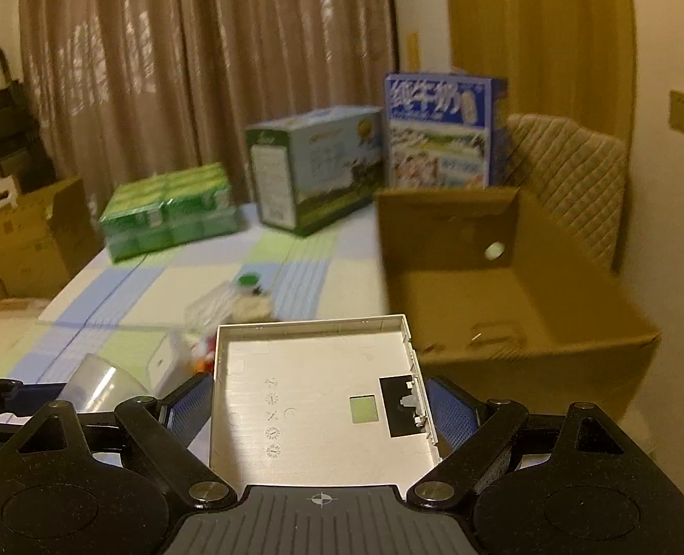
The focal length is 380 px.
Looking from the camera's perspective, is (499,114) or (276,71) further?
(276,71)

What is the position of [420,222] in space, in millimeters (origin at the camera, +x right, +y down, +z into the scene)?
(110, -76, 530)

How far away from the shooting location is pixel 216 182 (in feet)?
2.39

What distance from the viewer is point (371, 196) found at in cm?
82.3

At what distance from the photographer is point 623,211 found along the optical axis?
2.717 feet

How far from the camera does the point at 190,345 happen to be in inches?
17.96

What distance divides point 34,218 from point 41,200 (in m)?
0.07

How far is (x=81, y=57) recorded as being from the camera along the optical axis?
1.32 m

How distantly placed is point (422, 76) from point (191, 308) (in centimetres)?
56.3

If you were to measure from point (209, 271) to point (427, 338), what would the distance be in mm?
375

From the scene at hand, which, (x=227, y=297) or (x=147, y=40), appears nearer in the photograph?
(x=227, y=297)

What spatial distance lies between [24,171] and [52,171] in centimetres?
20.9

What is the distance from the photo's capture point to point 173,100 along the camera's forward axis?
149.1 cm

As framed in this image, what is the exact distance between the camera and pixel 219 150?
5.088ft

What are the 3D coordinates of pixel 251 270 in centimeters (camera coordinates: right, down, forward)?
(-14.6, -1.1, 61.1)

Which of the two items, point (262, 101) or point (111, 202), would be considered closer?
point (111, 202)

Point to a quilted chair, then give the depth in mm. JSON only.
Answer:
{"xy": [575, 174], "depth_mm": 739}

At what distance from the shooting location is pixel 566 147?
0.72 m
